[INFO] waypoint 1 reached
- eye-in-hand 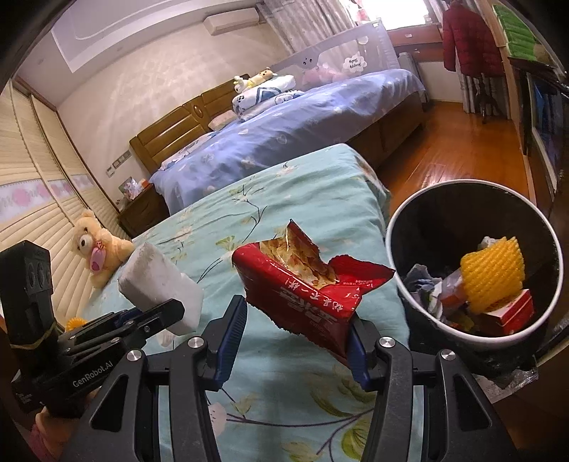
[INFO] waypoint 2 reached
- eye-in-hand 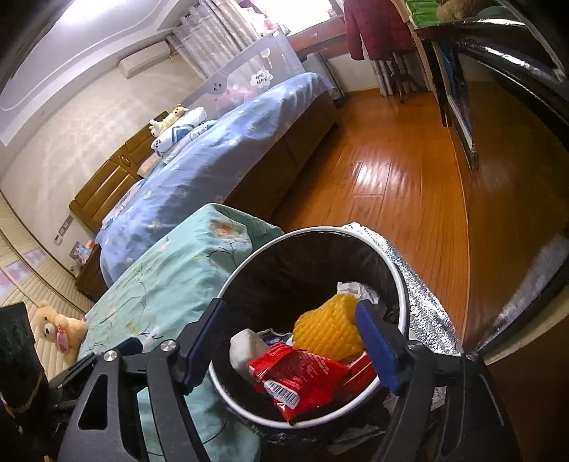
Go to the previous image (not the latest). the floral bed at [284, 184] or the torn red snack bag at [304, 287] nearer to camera The torn red snack bag is in front.
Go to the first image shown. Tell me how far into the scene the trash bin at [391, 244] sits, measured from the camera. Estimated at 19.4 cm.
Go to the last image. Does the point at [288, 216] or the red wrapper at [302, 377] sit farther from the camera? The point at [288, 216], it's more distant.
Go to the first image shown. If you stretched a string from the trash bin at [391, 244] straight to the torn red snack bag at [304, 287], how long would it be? approx 13.6 cm
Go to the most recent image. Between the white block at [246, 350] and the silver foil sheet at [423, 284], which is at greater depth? Probably the silver foil sheet.
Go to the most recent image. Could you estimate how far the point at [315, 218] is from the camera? Around 99.3 cm.
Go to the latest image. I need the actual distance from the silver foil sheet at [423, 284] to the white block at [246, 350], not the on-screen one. I get 36.6 cm.
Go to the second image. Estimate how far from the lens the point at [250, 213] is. The depth is 94.8 cm.
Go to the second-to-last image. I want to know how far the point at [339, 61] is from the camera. That's 143.6 cm.
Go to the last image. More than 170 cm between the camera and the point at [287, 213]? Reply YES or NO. NO.
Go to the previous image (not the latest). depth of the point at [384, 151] The depth is 105.8 cm.
